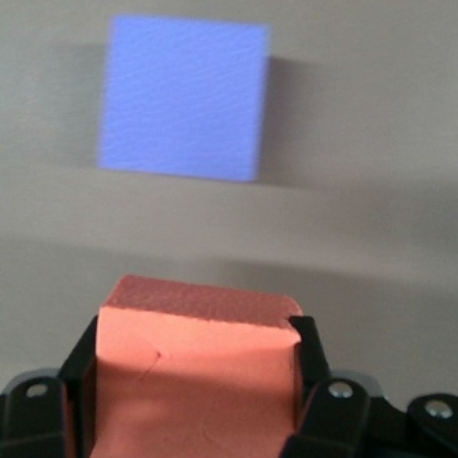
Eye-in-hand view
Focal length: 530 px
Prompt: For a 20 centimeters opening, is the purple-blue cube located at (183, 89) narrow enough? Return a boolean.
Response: True

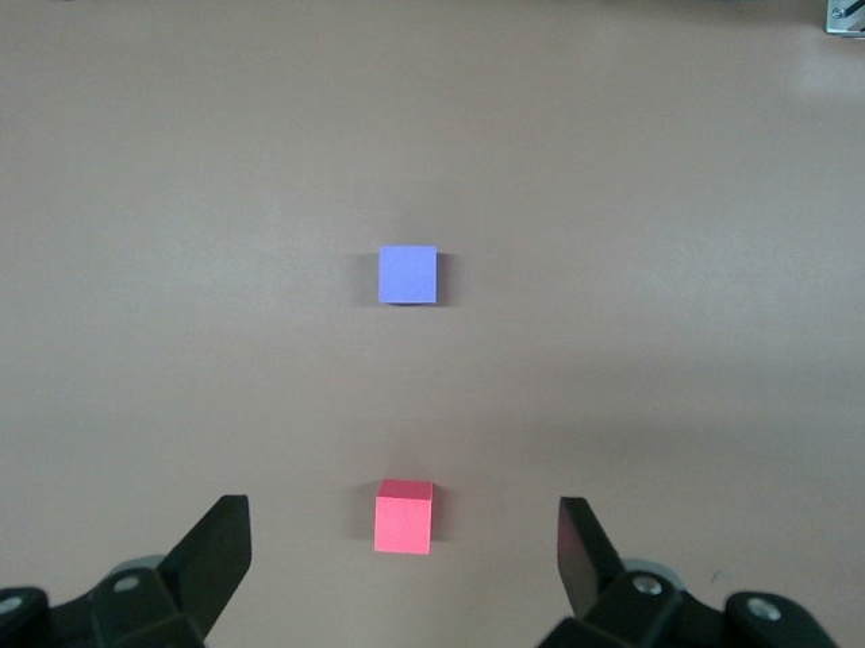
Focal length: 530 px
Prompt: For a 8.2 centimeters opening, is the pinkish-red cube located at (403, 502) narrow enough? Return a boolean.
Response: True

